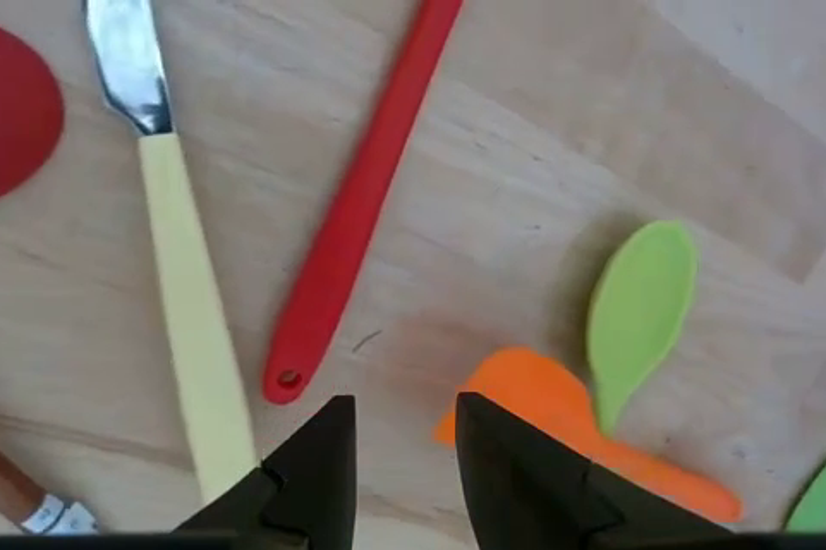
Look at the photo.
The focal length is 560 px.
For a vector drawn from the pale-handled knife at (188, 293) to the green spoon at (637, 310) in image coordinates, does its horizontal component point right or left? Return JSON.
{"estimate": "right"}
Coming at the pale-handled knife at (188, 293) from the side opposite the green spoon at (637, 310): is that the left or right in the camera image? Return JSON.
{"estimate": "left"}
